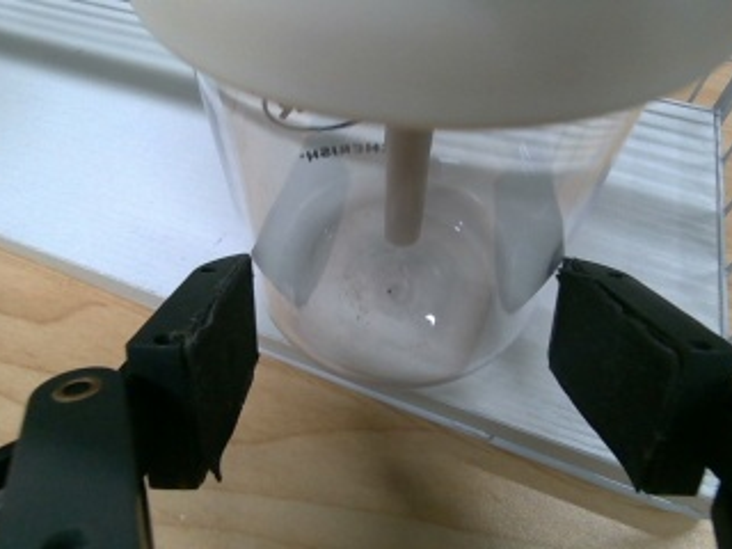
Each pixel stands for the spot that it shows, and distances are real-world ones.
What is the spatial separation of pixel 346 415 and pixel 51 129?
0.15 meters

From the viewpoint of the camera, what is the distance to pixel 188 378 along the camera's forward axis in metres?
0.07

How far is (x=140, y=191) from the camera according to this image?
0.17m

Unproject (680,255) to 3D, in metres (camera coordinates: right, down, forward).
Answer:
(0.095, -0.006, 0.149)

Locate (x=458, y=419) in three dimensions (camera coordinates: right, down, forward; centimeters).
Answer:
(2.3, 3.7, 12.6)

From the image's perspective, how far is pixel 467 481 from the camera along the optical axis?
0.414 ft

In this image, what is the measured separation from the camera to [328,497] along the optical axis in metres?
0.12

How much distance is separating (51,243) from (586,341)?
153mm

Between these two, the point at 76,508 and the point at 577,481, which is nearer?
the point at 76,508

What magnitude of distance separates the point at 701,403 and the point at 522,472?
6.8cm

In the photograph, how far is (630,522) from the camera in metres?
0.12

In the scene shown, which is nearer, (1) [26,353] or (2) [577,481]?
(2) [577,481]

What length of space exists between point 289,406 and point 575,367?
7.9 centimetres

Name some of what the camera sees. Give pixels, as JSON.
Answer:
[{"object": "clear plastic container", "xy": [406, 284]}]

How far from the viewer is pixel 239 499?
124mm

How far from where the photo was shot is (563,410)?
121 mm

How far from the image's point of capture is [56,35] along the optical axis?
0.739 ft

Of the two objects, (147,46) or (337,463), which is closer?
(337,463)
